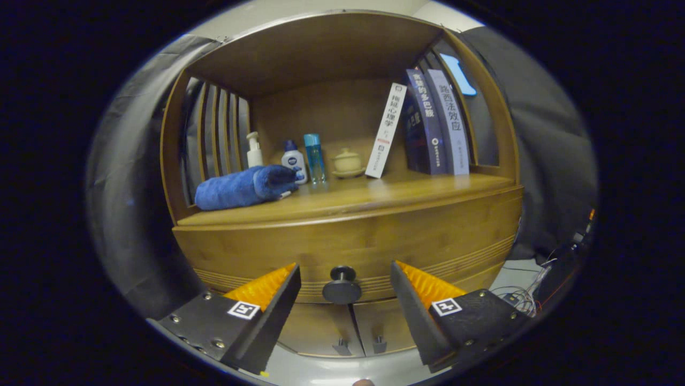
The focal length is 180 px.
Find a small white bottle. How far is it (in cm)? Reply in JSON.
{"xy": [294, 161], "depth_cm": 43.0}
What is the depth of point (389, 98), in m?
0.302
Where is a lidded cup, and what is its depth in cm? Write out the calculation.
Location: (348, 162)
Opposite edges: (334, 167), (361, 159)
Size in pixels = sqrt((361 - 334)^2 + (167 - 159)^2) = 28 px
Actual size: about 6.7 cm
Depth = focal length * actual size / size in pixels = 180 * 6.7 / 28 = 43.1 cm
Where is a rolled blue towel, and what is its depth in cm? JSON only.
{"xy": [243, 187], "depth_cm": 22.0}
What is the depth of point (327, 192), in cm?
26.9
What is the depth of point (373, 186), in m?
0.264
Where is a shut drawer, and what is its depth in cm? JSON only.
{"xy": [374, 241], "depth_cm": 17.1}
